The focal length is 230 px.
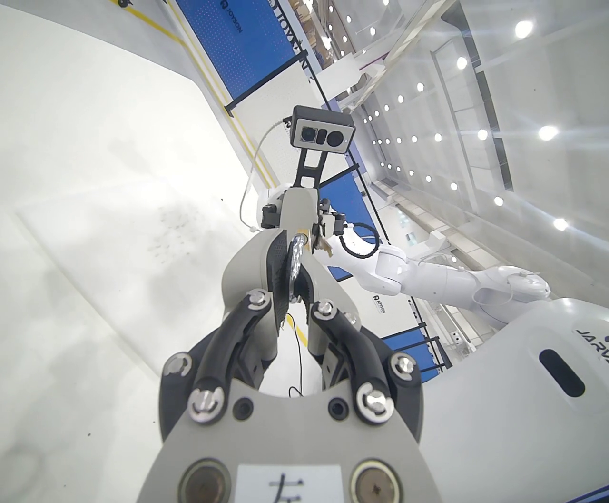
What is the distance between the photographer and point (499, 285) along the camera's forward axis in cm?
42.4

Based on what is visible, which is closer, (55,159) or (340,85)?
(55,159)

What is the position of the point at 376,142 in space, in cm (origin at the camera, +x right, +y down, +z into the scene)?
(226.8, -307.3, 636.4)

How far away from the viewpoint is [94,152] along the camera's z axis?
0.825 feet

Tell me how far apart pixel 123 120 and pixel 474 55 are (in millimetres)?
5297

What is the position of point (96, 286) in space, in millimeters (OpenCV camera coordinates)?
(-189, 33, 206)

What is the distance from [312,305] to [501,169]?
568.1cm

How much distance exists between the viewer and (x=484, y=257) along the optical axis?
478.4cm

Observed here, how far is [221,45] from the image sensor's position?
2.31 metres

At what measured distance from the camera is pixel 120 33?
53.75 inches

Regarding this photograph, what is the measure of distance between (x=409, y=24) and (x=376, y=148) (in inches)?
117.27

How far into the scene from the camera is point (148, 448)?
193 millimetres

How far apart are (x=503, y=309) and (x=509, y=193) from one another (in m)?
5.27

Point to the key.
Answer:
(326, 246)

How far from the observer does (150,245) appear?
27.8 centimetres

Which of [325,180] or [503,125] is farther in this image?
[503,125]

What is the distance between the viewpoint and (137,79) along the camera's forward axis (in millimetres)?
369

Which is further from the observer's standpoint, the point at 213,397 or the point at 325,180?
the point at 325,180
